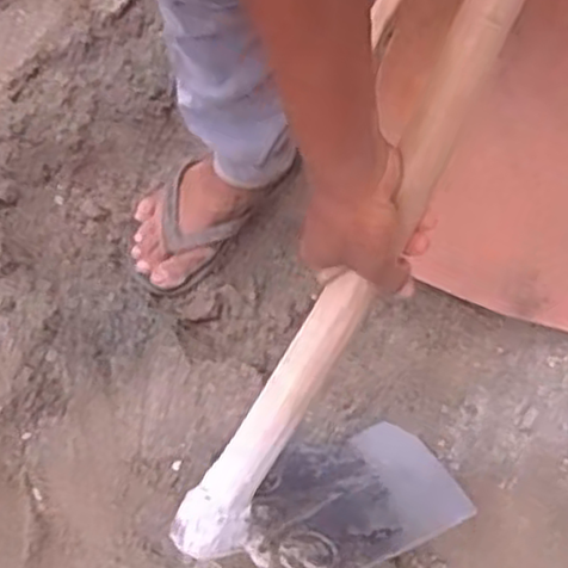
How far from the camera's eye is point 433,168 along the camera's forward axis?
0.56 metres

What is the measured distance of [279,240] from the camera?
1.00 metres

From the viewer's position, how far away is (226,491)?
68.3 cm

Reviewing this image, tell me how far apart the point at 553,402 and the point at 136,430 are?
1.450ft

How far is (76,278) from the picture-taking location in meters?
0.90

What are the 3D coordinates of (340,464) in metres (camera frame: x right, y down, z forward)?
(0.056, 0.178, 0.825)

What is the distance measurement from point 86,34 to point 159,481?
50.7cm

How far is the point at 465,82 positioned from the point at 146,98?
554mm

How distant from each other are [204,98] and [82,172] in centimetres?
22.6

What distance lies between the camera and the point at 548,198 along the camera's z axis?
0.97 metres

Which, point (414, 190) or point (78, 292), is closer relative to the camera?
point (414, 190)

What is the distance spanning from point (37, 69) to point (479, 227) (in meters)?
0.52

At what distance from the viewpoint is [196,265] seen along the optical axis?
0.96 metres

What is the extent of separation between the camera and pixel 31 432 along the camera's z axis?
2.828ft

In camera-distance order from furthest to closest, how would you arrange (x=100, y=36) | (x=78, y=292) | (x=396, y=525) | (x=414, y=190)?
1. (x=100, y=36)
2. (x=78, y=292)
3. (x=396, y=525)
4. (x=414, y=190)

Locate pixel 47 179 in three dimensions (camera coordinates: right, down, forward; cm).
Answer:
(-26.0, -11.4, 96.7)

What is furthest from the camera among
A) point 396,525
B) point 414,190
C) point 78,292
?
point 78,292

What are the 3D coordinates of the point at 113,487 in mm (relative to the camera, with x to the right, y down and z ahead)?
(-174, 210, 878)

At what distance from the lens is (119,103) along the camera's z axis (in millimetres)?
995

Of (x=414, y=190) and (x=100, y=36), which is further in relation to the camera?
(x=100, y=36)

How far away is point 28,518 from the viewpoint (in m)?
0.86

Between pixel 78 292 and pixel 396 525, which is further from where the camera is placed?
pixel 78 292

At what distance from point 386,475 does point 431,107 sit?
406 millimetres
